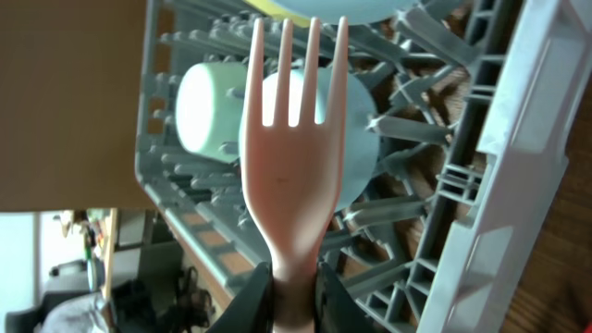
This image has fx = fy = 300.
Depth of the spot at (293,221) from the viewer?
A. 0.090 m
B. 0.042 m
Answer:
A. 0.090 m
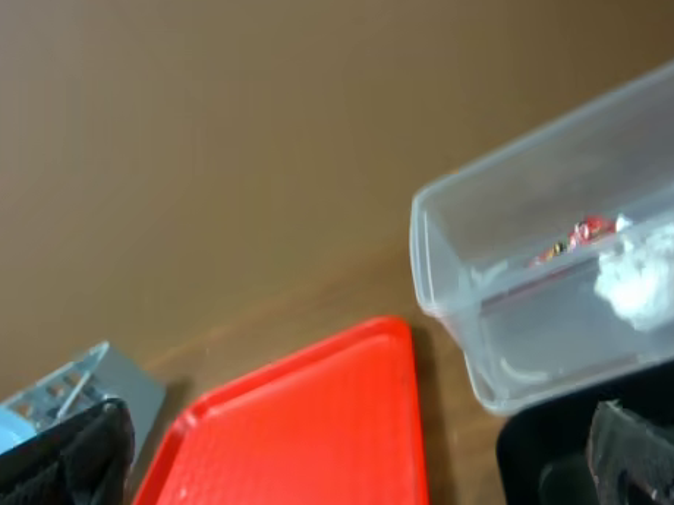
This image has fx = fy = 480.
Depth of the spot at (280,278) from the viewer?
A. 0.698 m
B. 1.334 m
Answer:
A. 0.698 m
